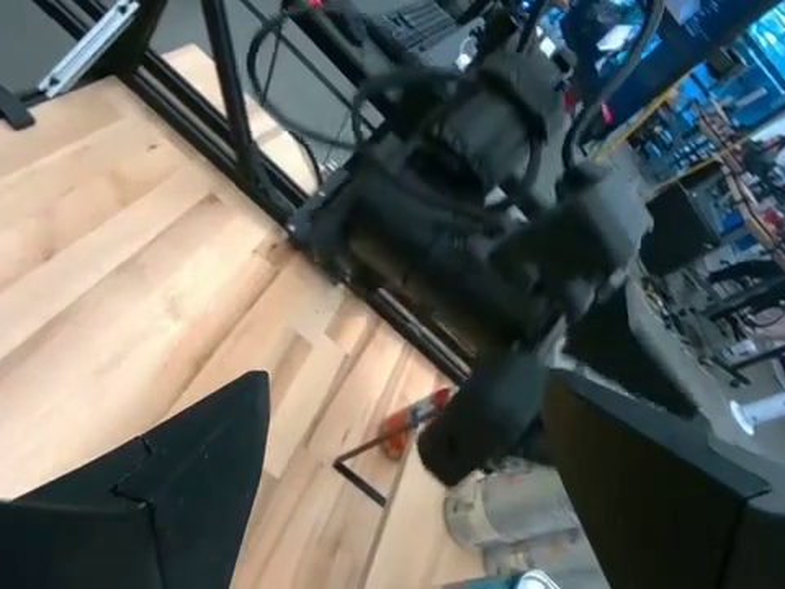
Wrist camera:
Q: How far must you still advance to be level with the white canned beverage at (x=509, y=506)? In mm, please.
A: 247 mm
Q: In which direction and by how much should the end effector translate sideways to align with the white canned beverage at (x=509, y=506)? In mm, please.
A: 109 mm to the right
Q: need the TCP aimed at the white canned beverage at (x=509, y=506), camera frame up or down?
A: down
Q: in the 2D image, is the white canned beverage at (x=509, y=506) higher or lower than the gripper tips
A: lower
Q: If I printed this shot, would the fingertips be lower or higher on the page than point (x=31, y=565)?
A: higher
